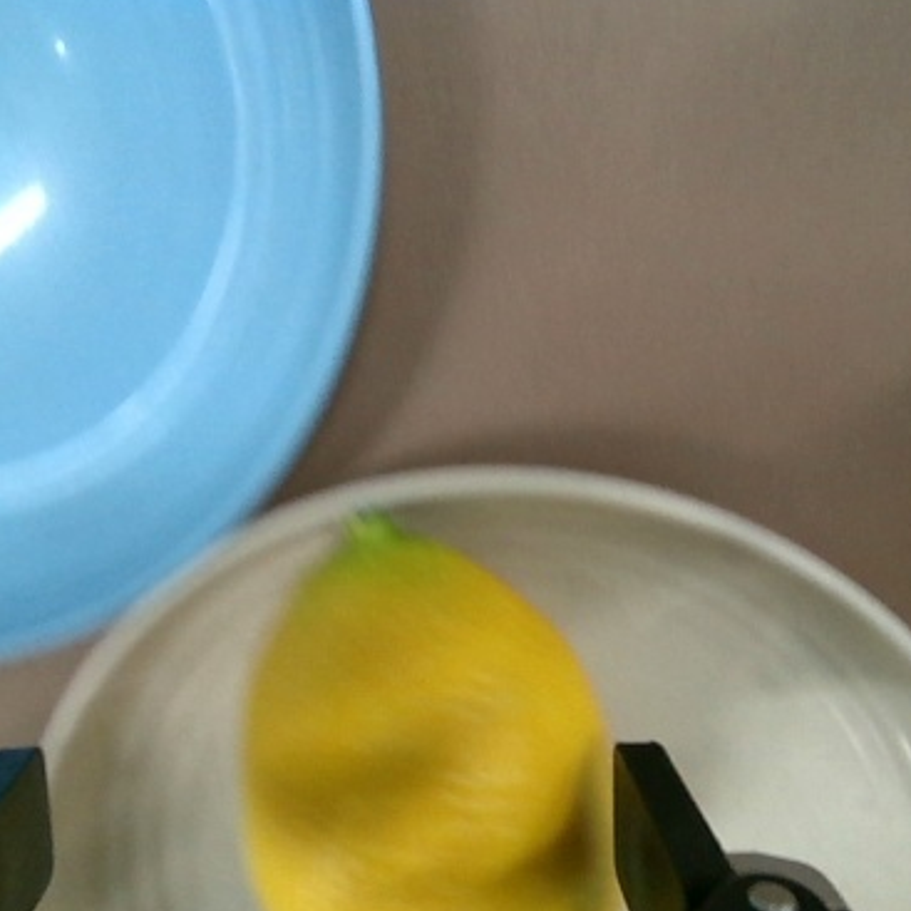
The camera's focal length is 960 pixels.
Say how far the tool tip is from the lemon at (430, 780). (Unit: inches) Digits only.

0.8

